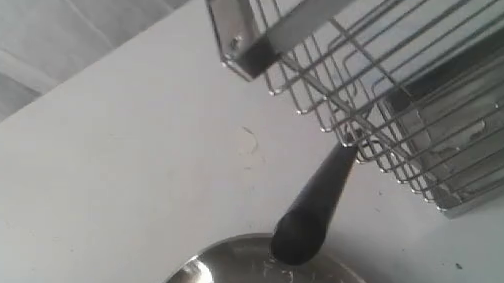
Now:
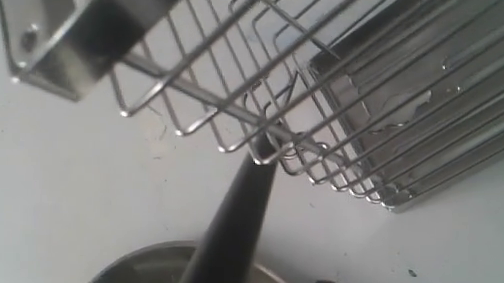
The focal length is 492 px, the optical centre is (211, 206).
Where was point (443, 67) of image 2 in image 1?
[496, 106]
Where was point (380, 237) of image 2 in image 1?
[434, 237]
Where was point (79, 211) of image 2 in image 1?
[175, 210]
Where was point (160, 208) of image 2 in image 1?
[245, 210]
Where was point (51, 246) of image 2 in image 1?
[149, 238]
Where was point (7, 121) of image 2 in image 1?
[120, 137]
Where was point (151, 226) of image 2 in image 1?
[236, 224]
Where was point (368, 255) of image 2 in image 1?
[422, 252]
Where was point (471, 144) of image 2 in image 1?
out of view
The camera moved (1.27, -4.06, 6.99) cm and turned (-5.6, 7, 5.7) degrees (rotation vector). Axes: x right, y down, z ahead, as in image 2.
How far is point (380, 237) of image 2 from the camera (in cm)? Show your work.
Same point in image 1: (434, 237)
Lens distortion: small
Corrected for the turn = (434, 237) rotated by (5.6, -7, -5.7) degrees = (365, 170)
Parallax in y = 170 − 237 = -67 px
Pixels from centre = 170 − 206 = -36 px
Depth = (focal length × move down − pixels from centre × move ahead) / parallax = (492 × (-4.06) − (-36) × 6.99) / (-67) = (-1997.52 − (-251.64)) / (-67) = -1745.88 / (-67) = 26.1 cm
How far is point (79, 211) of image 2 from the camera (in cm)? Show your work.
Same point in image 1: (175, 210)
Lens distortion: small
Corrected for the turn = (175, 210) rotated by (5.6, -7, -5.7) degrees = (112, 168)
Parallax in y = 168 − 211 = -43 px
Pixels from centre = 168 − 206 = -38 px
Depth = (focal length × move down − pixels from centre × move ahead) / parallax = (492 × (-4.06) − (-38) × 6.99) / (-43) = (-1997.52 − (-265.62)) / (-43) = -1731.9 / (-43) = 40.3 cm
